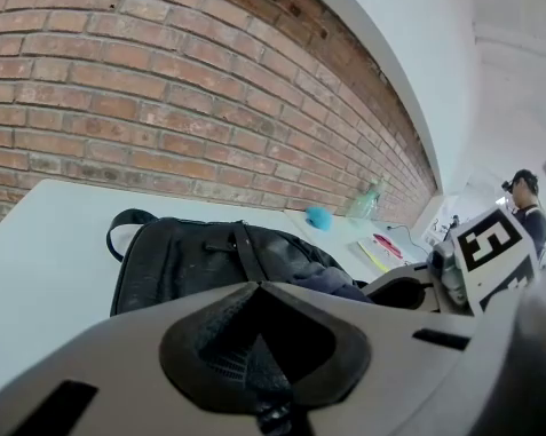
[request] Which sits further from the lens, the surface at column 211, row 180 or the surface at column 396, row 212?
[reply] The surface at column 396, row 212.
[request] Give the depth of the surface at column 255, row 128 relative to the camera.
[reply] 45.3 centimeters.
[request] the surface at column 176, row 153 vs the surface at column 331, row 189, which is further away
[reply] The surface at column 331, row 189.
[request] What's the depth of the surface at column 398, row 196 in this frame?
[reply] 132.6 centimeters.
[request] Estimate the camera's range to the surface at column 364, row 168.
[reply] 82.9 centimeters.
[request] How far would I have to move to get from the surface at column 255, row 128 to the surface at column 331, row 189 in a straight line?
[reply] 48.1 centimeters.
